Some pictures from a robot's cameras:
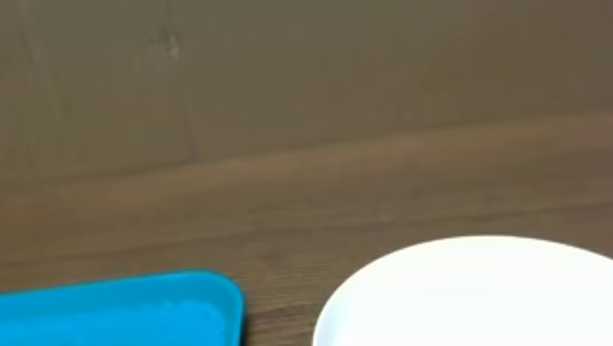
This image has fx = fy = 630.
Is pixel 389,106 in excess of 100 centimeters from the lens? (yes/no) No
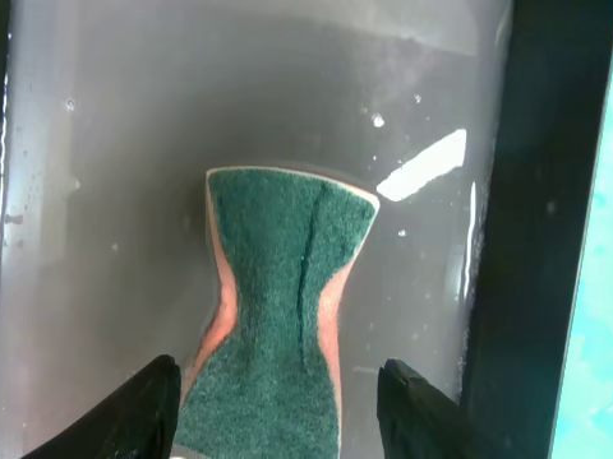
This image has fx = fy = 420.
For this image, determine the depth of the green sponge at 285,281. Roughly 10.4 centimeters
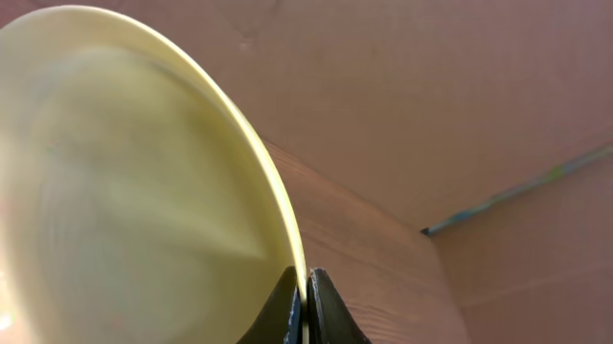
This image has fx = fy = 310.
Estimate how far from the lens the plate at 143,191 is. Roughly 12.1 centimeters
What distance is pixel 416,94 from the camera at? Roughly 51.5 centimeters
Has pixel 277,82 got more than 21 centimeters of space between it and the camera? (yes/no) Yes
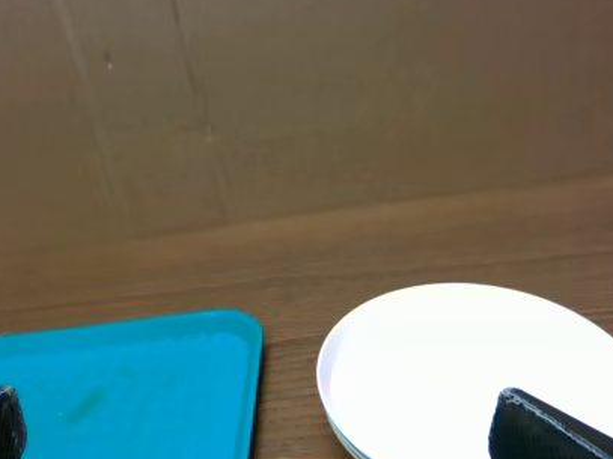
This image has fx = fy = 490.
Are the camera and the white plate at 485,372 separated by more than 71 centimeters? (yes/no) No
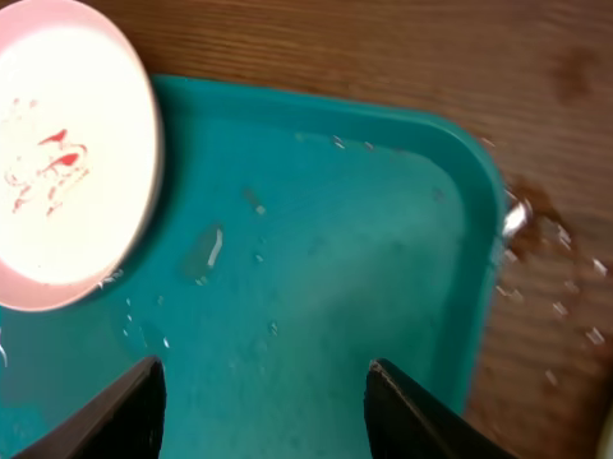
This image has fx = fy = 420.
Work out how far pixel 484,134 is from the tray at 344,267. Roughly 9.0 centimeters
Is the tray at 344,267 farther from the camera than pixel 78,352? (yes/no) No
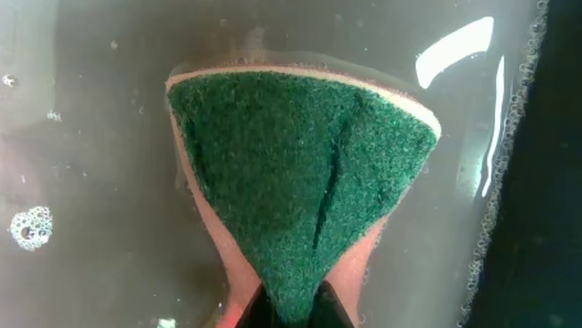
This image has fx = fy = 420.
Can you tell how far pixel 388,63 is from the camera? Roughly 9.5 centimeters
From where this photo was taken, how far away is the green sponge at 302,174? Roughly 8.0 centimeters
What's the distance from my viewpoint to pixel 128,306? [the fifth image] Roughly 23.6 centimeters
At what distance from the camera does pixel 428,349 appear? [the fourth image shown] Roughly 36.1 centimeters
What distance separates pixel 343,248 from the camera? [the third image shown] Roughly 54.2 centimeters
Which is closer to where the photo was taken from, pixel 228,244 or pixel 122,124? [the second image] Pixel 228,244
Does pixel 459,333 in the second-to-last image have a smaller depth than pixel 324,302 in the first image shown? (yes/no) Yes
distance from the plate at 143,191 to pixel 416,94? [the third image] Roughly 48.6 centimeters
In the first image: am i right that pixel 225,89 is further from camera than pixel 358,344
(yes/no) Yes
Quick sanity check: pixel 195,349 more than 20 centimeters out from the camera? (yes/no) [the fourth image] Yes
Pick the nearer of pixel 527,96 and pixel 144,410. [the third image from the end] Pixel 144,410
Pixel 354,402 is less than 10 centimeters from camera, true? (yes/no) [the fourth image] No
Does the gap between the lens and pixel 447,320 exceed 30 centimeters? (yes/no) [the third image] Yes
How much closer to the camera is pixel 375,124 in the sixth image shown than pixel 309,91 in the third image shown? 41.8 centimeters
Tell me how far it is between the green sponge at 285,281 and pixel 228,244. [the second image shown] Roughly 1.7 centimeters
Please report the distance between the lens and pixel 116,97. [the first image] Roughly 62.1 centimeters
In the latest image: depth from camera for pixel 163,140 Roughly 9.9 centimeters
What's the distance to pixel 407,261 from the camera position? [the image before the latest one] Roughly 20.2 centimeters
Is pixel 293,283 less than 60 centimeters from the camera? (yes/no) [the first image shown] Yes
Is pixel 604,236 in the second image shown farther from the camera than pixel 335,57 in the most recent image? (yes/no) Yes
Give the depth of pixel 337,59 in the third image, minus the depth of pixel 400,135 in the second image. 31.9 centimeters
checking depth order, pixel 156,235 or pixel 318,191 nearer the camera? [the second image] Pixel 318,191
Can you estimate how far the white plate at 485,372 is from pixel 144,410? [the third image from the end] Roughly 24.4 centimeters
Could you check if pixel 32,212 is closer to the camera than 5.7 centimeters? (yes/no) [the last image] No
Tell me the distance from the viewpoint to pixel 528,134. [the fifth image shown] Roughly 19.7 centimeters
